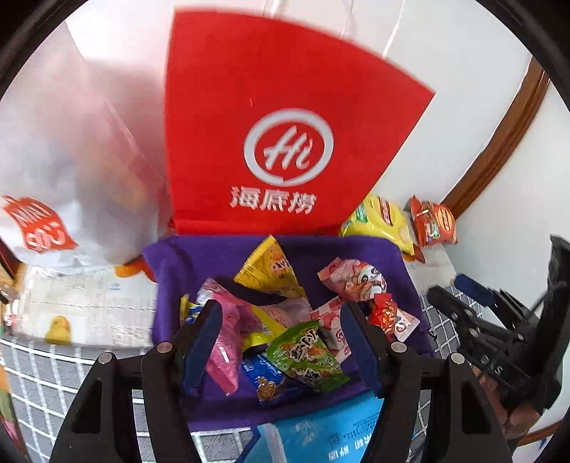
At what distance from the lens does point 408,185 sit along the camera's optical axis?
436 mm

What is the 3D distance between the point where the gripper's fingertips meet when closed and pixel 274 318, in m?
0.10

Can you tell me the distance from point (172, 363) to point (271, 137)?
17.7 cm

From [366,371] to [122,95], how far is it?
0.33 m

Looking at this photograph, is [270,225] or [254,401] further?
[270,225]

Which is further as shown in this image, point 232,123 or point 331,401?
point 331,401

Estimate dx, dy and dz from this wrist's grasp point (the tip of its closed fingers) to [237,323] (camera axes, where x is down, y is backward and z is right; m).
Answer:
(0.031, -0.046, -0.037)

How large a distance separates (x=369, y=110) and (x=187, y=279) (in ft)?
0.83

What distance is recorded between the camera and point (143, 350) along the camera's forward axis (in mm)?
180

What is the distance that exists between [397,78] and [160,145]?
0.28 meters

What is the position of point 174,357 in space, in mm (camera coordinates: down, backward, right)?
(42, -69, -41)

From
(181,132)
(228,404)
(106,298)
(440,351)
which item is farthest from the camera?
(440,351)

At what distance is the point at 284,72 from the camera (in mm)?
122

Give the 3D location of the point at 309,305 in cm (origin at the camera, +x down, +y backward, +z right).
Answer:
(6.7, -24.8, 3.4)

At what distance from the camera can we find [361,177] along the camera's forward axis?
0.22 metres

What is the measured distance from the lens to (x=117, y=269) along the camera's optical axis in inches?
8.84

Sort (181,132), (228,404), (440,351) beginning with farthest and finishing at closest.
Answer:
(440,351)
(228,404)
(181,132)

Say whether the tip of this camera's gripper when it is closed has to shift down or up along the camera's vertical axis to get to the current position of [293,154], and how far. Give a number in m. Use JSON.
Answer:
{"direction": "up", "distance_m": 0.121}

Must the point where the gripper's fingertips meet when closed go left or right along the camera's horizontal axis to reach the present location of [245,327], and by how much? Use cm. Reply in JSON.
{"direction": "left", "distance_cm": 3.3}

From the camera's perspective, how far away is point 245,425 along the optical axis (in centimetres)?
14.6

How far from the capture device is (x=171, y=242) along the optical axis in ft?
0.76

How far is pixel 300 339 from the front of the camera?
0.672 ft

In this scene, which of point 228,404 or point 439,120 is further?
point 439,120

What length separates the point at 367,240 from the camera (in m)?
0.33

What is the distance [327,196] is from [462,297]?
43.4 cm

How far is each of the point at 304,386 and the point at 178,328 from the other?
14.1 cm

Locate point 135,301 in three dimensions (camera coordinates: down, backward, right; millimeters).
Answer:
(64, -213, -172)
